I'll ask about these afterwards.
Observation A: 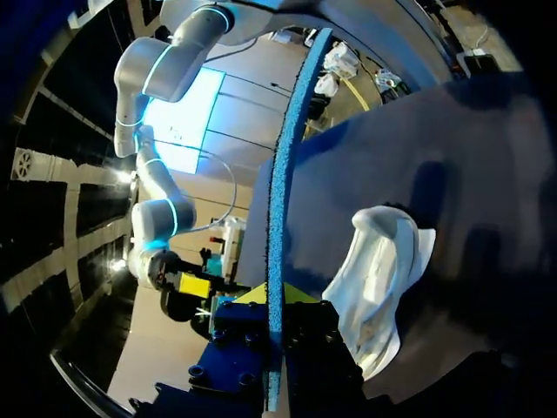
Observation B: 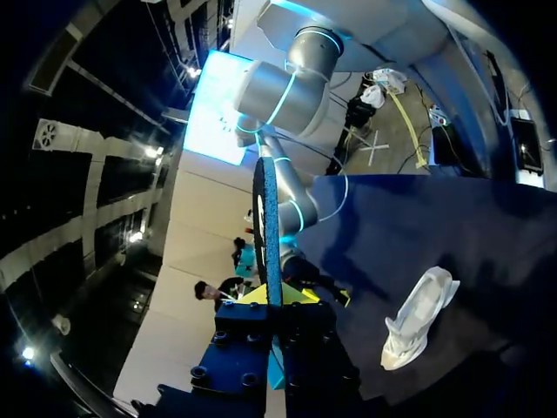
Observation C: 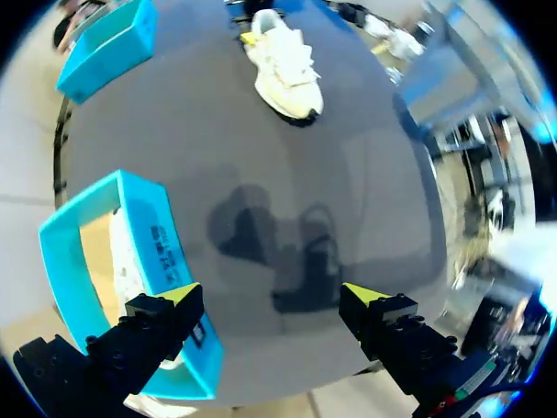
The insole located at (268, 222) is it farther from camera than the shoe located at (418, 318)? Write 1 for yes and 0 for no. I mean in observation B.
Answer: 0
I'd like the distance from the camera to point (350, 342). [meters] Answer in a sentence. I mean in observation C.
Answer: I'd estimate 0.36 m.
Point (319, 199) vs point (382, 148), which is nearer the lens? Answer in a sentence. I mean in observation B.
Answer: That would be point (319, 199).
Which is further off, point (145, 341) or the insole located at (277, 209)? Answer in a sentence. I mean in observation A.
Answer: Point (145, 341), it's more distant.
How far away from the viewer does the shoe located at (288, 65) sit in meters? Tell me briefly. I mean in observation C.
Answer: About 0.28 m.
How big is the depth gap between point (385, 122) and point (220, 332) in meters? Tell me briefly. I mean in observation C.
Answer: About 0.07 m.
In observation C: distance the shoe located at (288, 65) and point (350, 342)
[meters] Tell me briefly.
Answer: Around 0.60 m, point to point.
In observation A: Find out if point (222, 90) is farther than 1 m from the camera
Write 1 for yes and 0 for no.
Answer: 1
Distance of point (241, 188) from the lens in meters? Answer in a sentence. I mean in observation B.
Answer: That's 2.25 m.
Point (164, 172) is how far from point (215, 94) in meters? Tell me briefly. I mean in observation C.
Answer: About 0.20 m.
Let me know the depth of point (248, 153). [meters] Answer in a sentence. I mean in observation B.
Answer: I'd estimate 1.84 m.
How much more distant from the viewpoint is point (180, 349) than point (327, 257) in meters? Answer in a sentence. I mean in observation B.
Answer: It's 0.87 m deeper.
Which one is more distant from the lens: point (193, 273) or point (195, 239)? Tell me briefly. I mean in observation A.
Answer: Point (195, 239), I'd say.
